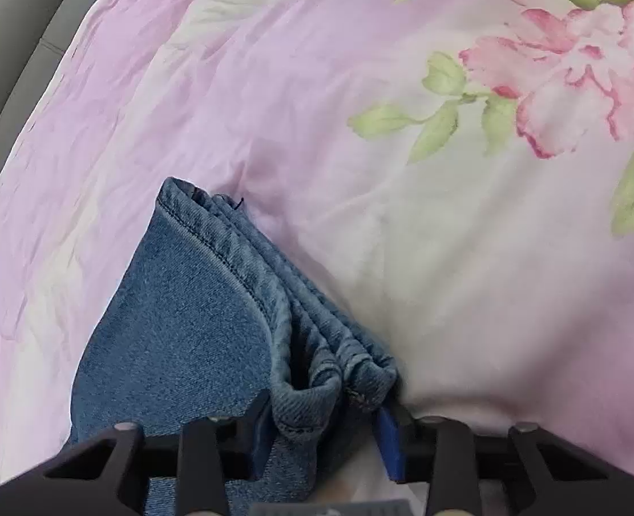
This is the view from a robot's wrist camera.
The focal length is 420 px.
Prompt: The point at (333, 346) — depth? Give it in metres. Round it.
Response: 0.12 m

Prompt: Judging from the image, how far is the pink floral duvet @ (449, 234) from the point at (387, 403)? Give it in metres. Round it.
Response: 0.05 m

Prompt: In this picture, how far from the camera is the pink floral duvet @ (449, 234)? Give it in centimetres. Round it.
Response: 11 cm

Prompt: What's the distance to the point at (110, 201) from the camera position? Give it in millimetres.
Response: 337 mm

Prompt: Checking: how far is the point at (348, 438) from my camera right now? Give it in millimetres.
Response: 118 mm

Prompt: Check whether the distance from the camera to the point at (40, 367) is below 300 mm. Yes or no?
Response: no

